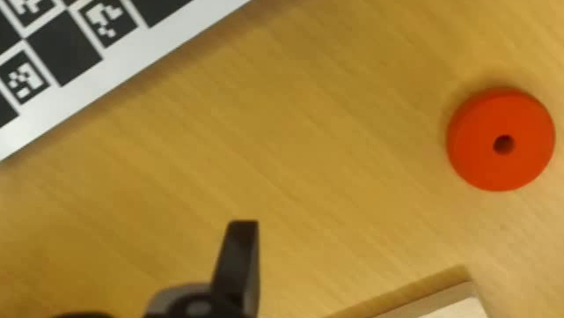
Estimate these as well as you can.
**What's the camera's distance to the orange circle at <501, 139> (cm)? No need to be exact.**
About 23 cm

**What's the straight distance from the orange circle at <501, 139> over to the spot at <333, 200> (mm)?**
About 66 mm

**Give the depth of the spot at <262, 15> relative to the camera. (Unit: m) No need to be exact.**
About 0.22 m

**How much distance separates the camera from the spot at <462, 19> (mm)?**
About 217 mm

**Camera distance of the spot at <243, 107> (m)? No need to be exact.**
About 0.24 m

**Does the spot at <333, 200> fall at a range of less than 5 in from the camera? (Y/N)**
N

